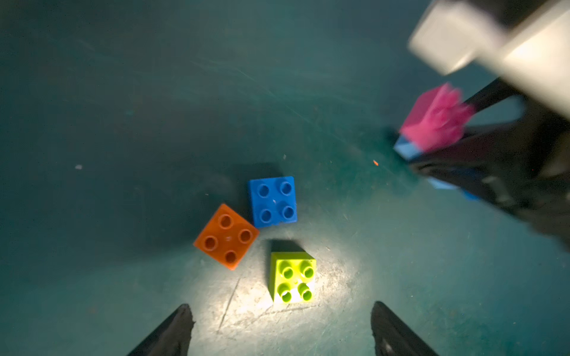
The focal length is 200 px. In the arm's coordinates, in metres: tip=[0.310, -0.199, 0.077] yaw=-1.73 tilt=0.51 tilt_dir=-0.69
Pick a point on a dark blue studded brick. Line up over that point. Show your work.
Dark blue studded brick: pixel (273, 202)
Where the gripper would land: (259, 254)
Gap right in the picture ≈ 0.007 m
Gap up in the picture ≈ 0.041 m
Picture right, in the arm's axes = (cos(yaw), sin(yaw)) = (cos(-1.73), sin(-1.73)) = (-0.159, -0.987)
Picture up, in the arm's axes = (-sin(yaw), cos(yaw)) = (0.987, -0.159)
Move = gap right * picture right + gap up * picture up = 0.007 * (-0.159, -0.987) + 0.041 * (0.987, -0.159) = (0.039, -0.013) m
New position = tip + move = (0.310, -0.199) + (0.039, -0.013) = (0.349, -0.212) m
Distance to move = sqrt(0.039^2 + (-0.013)^2) = 0.041 m
Lined up to begin with (within 0.02 m)? 0.041 >= 0.02, so no
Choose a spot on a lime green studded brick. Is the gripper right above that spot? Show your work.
Lime green studded brick: pixel (292, 276)
Where the gripper would land: (259, 254)
Gap right in the picture ≈ 0.020 m
Gap up in the picture ≈ -0.009 m
Picture right, in the arm's axes = (cos(yaw), sin(yaw)) = (cos(-1.73), sin(-1.73)) = (-0.159, -0.987)
Picture up, in the arm's axes = (-sin(yaw), cos(yaw)) = (0.987, -0.159)
Move = gap right * picture right + gap up * picture up = 0.020 * (-0.159, -0.987) + (-0.009) * (0.987, -0.159) = (-0.012, -0.018) m
New position = tip + move = (0.310, -0.199) + (-0.012, -0.018) = (0.298, -0.217) m
Distance to move = sqrt((-0.012)^2 + (-0.018)^2) = 0.022 m
Lined up (within 0.02 m)? 0.022 >= 0.02, so no
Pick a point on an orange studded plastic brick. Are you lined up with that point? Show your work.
Orange studded plastic brick: pixel (226, 237)
Where the gripper would land: (259, 254)
Gap right in the picture ≈ -0.024 m
Gap up in the picture ≈ 0.019 m
Picture right, in the arm's axes = (cos(yaw), sin(yaw)) = (cos(-1.73), sin(-1.73)) = (-0.159, -0.987)
Picture up, in the arm's axes = (-sin(yaw), cos(yaw)) = (0.987, -0.159)
Move = gap right * picture right + gap up * picture up = -0.024 * (-0.159, -0.987) + 0.019 * (0.987, -0.159) = (0.023, 0.021) m
New position = tip + move = (0.310, -0.199) + (0.023, 0.021) = (0.333, -0.178) m
Distance to move = sqrt(0.023^2 + 0.021^2) = 0.031 m
Lined up (within 0.02 m)? 0.031 >= 0.02, so no
